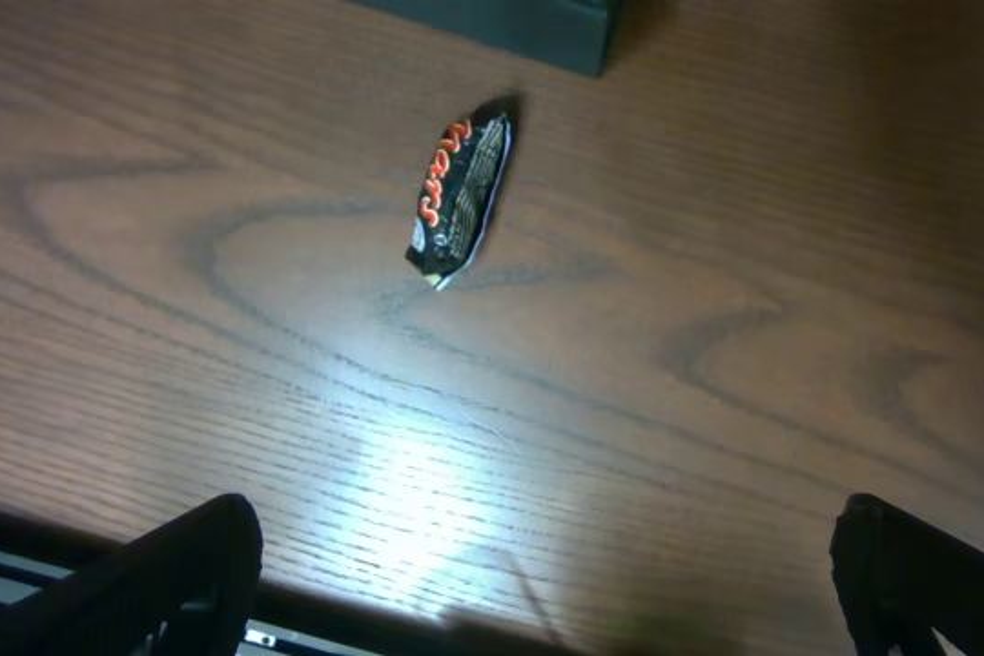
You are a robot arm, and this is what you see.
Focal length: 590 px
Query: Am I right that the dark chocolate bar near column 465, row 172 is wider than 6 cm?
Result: Nope.
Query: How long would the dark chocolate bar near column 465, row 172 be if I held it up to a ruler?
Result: 8.6 cm.
